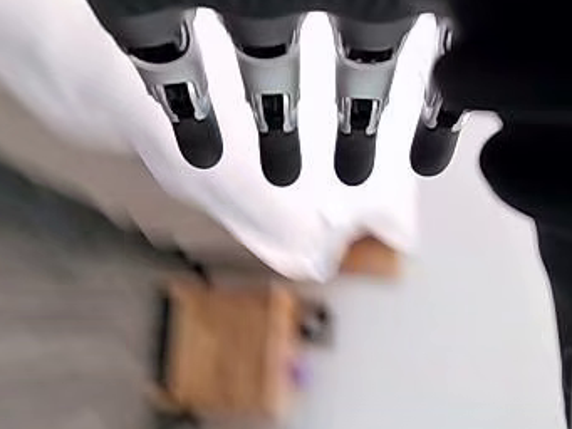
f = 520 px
**Question:** Please tell me whether point (x=292, y=5) or point (x=44, y=379) is farther from the camera.
**Answer:** point (x=44, y=379)

**Question:** How far is point (x=52, y=260) from me, looking through this camera? Report lengths in millimetres. Roughly is fine.
**Answer:** 1136

**Question:** What is the depth value of point (x=284, y=173)? Report lengths in millimetres. Roughly is fine.
**Answer:** 188

**Question:** distance camera point (x=443, y=282)
Report lengths in millimetres. Roughly is fine.
**Answer:** 1685

